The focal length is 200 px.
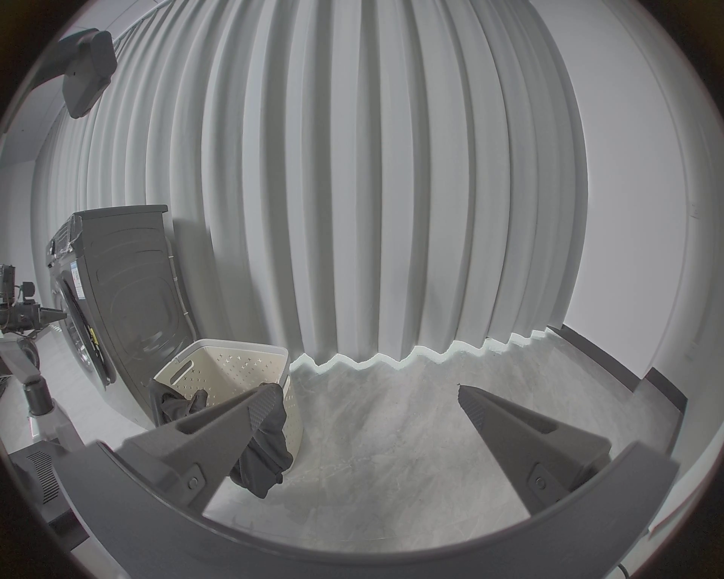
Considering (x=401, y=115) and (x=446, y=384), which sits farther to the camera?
(x=446, y=384)

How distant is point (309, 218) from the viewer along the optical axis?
2.367 feet

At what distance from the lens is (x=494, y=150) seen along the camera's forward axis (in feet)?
2.218

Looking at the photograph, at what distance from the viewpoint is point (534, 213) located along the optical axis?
0.758 metres

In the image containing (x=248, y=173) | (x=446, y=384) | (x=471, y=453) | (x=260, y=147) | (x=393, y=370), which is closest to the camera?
(x=471, y=453)

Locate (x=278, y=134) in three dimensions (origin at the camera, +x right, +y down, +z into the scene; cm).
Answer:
(-34.4, -63.2, 63.4)

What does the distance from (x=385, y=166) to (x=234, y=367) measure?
3.146 ft

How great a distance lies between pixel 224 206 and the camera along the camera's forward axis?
0.695 meters

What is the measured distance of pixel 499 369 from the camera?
0.854 metres

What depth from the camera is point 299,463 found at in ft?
1.603

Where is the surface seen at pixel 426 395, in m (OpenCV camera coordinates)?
(0.279, 0.463, 0.771)

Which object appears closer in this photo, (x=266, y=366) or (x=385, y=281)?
(x=266, y=366)

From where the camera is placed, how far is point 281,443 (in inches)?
13.59

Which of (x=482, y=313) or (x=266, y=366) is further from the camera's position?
(x=482, y=313)

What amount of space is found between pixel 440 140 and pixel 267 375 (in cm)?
113.7

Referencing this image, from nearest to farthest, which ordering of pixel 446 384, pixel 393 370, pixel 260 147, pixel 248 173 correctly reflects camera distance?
pixel 260 147 → pixel 248 173 → pixel 446 384 → pixel 393 370

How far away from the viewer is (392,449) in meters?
0.545

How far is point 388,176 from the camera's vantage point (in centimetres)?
73.1

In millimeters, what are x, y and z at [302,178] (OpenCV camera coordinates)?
(-225, -416, 657)

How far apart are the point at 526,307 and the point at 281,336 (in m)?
1.383

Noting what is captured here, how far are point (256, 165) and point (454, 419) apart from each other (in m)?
1.257

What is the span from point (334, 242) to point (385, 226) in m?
0.229

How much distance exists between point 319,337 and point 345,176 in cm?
70.8
